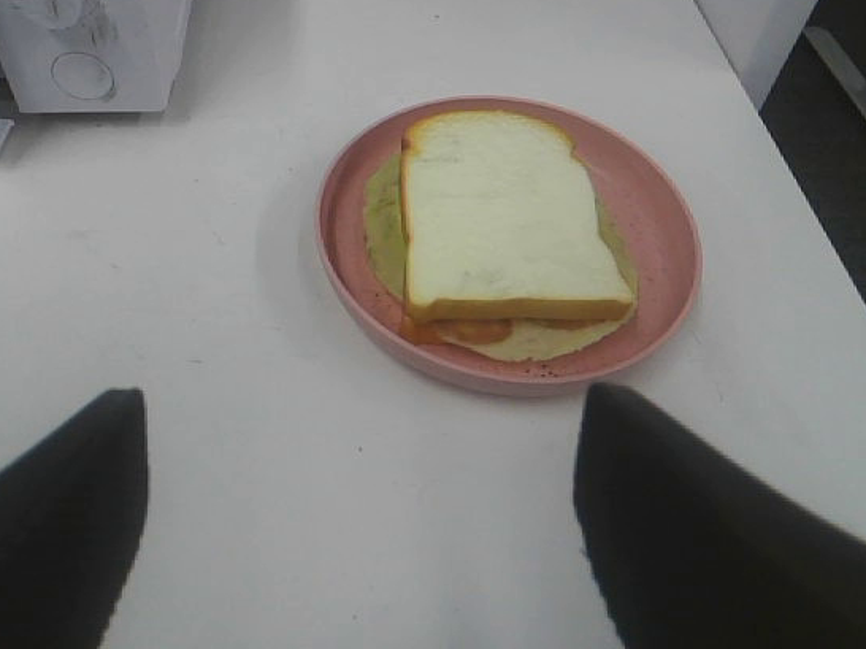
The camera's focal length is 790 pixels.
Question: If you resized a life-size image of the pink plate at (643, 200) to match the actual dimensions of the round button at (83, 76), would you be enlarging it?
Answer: no

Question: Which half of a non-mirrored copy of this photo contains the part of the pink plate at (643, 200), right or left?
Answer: right

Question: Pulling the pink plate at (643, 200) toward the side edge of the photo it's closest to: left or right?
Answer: right

